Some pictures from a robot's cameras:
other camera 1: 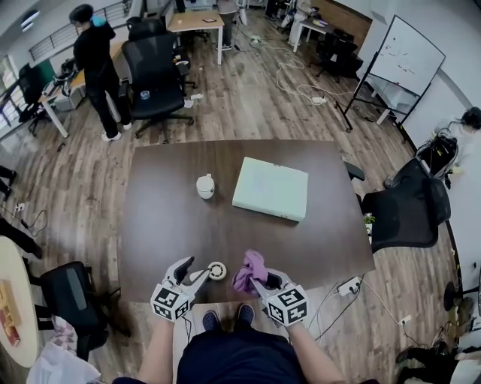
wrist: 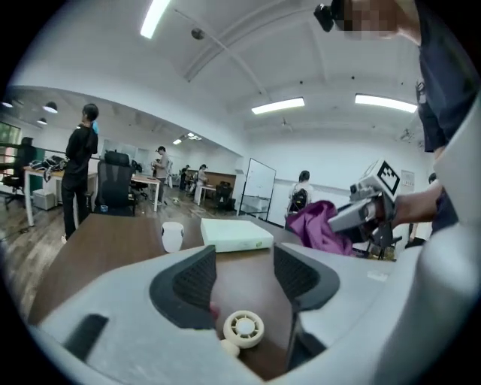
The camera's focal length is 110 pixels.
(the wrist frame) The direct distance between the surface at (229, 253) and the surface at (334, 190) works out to 10.4ft.
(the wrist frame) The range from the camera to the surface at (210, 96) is 8.8ft.
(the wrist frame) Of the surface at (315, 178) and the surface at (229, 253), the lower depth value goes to the surface at (229, 253).
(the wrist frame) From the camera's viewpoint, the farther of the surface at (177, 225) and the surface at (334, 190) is the surface at (334, 190).
